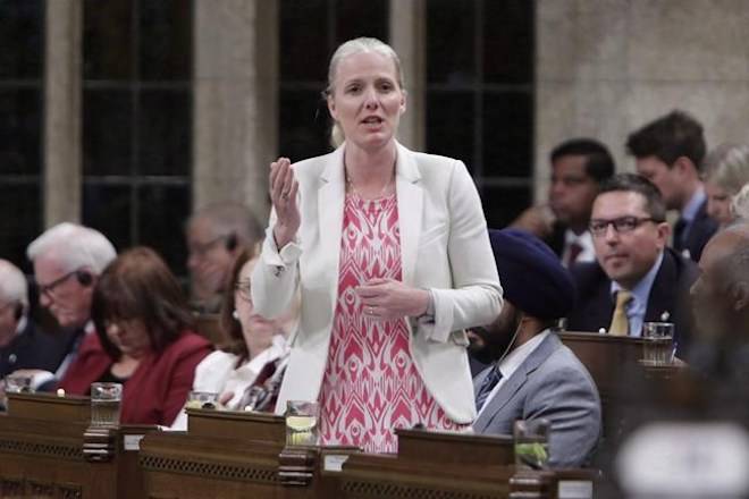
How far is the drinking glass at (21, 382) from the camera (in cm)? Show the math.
Endpoints: (4, 383), (32, 382)
Physical size: about 9.3 cm
Apparent size = sqrt((32 - 4)^2 + (383 - 382)^2) = 28 px
Focal length: about 3410 px
Distance from the camera = focal length * physical size / apparent size = 3410 * 9.3 / 28 = 1132.6 cm
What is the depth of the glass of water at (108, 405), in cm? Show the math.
Endpoints: (106, 382), (106, 428)
Physical size: about 13.2 cm
Apparent size = 428 - 382 = 46 px
Distance from the camera = focal length * physical size / apparent size = 3410 * 13.2 / 46 = 978.5 cm
